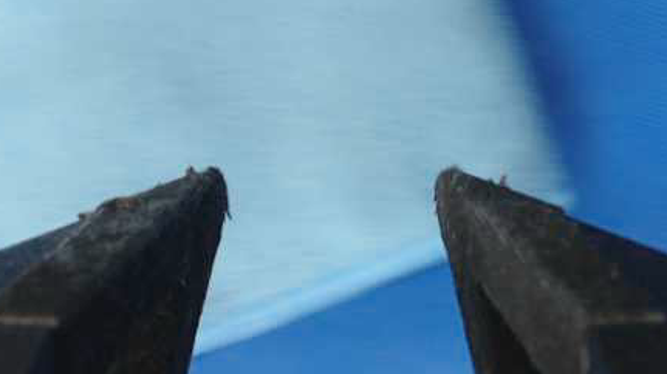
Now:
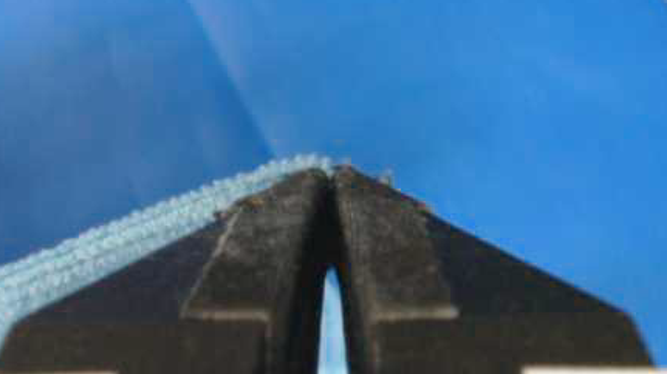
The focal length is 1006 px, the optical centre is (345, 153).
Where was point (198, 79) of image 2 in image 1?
out of view
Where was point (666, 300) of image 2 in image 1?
out of view
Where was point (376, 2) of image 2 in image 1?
out of view
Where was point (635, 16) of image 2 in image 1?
out of view
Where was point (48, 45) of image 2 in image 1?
out of view
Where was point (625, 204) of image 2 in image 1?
out of view
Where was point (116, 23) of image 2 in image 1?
out of view
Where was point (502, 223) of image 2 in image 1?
out of view
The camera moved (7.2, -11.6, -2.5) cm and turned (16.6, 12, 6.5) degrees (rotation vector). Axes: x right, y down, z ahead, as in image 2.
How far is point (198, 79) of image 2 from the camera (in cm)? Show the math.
In image 1: out of view, so can't triangulate
Estimated depth ~ 33.3 cm
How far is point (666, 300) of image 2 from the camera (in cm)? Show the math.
In image 1: out of view, so can't triangulate
Estimated depth ~ 32.0 cm
